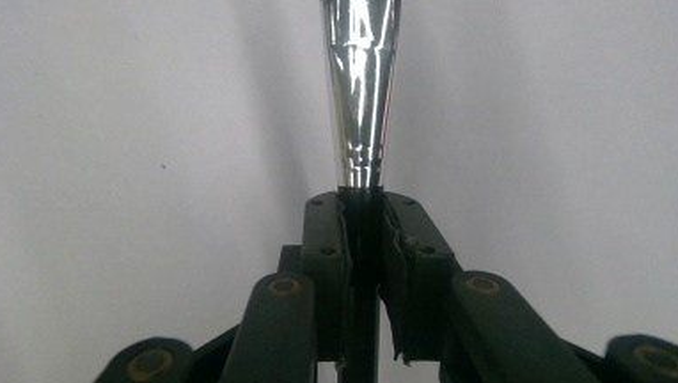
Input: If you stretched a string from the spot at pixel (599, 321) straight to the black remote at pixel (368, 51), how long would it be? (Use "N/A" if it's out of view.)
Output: N/A
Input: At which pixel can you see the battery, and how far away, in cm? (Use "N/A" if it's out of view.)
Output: N/A
Input: I'd like the distance from the camera to the spot at pixel (123, 128).
Output: 14.3 cm
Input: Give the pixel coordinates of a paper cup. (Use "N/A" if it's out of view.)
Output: N/A
Input: The spot at pixel (394, 105): how much farther than the slim brush at pixel (361, 93)? (Use "N/A" if it's out of view.)
Output: 6.8 cm
